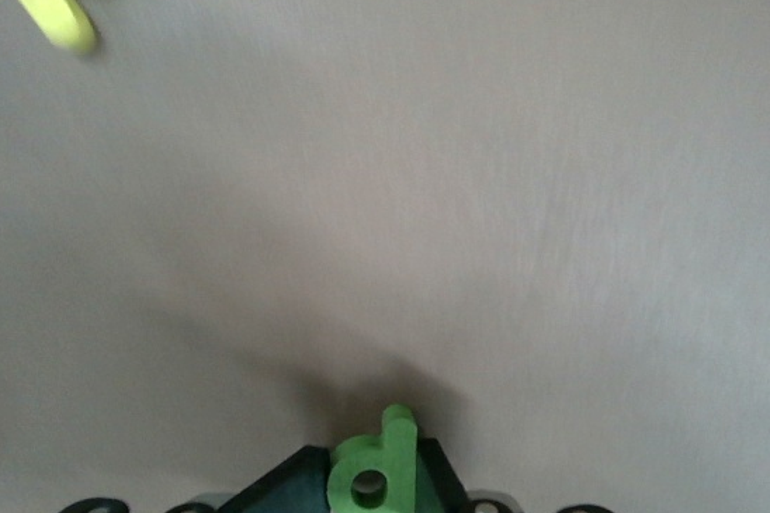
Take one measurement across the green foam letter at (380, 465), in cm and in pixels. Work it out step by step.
Actual size ≈ 2.2 cm
Edge pixels: (334, 464), (415, 466)
Size in the image = √((415 − 334)² + (466 − 464)²) = 81 px
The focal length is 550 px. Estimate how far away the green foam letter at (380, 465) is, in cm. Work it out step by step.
Depth = focal length × actual size ÷ size in the image = 550 × 2.2 ÷ 81 = 14.9 cm
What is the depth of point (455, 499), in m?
0.12
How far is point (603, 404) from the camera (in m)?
0.16
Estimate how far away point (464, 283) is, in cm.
14.8
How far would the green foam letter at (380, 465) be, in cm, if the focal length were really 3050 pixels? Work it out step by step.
Depth = focal length × actual size ÷ size in the image = 3050 × 2.2 ÷ 81 = 82.8 cm
